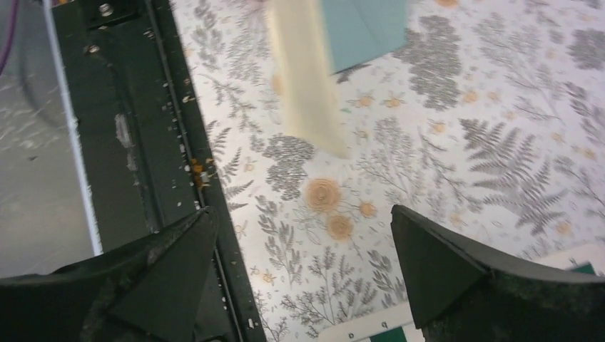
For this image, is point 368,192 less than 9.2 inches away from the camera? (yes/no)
no

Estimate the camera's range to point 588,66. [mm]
~382 millimeters

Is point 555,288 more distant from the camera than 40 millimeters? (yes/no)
yes

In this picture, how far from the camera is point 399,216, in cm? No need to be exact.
~14 centimeters

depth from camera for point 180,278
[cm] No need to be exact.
~11 centimeters

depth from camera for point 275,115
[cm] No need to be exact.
~38 centimeters

